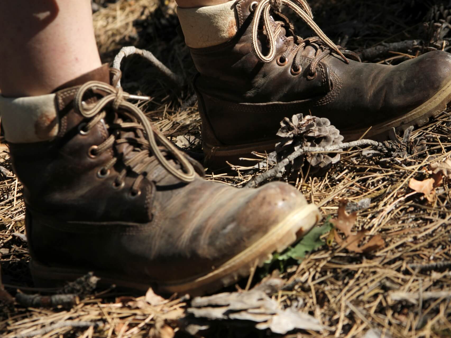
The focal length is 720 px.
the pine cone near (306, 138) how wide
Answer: 6.7 centimeters
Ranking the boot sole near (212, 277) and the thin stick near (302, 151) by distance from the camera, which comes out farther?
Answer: the thin stick
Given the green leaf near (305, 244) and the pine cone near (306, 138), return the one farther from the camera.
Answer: the pine cone
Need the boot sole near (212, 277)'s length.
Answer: 25.3 centimeters
